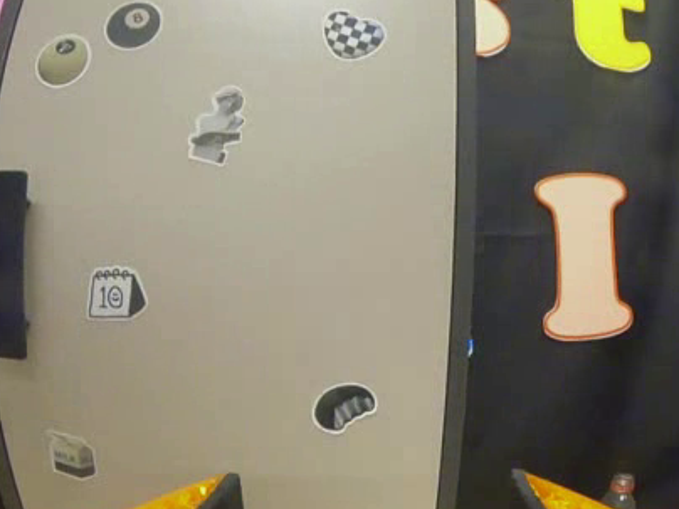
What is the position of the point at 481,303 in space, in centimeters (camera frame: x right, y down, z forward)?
(24.3, 9.6, 91.9)

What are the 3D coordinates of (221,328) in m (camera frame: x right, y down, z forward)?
(-0.085, 0.060, 0.384)

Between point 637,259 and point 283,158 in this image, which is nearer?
point 283,158

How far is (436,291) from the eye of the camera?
405 millimetres

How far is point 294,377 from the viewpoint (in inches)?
15.40

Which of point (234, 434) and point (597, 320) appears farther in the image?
point (597, 320)

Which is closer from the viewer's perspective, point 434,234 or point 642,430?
point 434,234

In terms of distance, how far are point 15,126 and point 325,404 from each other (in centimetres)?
33.6

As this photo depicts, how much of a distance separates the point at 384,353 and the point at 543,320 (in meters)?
0.617

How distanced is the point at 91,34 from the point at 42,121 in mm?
85

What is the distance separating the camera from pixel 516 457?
918 millimetres

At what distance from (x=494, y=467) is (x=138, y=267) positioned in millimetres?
819

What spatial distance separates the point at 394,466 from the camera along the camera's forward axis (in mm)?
401

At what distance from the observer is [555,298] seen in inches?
36.25

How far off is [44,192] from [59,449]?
222 mm

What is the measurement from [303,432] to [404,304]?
0.134 metres

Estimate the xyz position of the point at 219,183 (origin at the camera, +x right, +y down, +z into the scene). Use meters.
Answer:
(-0.086, -0.057, 0.382)

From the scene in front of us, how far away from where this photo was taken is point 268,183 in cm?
38.7

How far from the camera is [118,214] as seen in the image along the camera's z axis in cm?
37.2

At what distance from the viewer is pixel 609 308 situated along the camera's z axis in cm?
88.9

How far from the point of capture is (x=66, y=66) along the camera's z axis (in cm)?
36.1
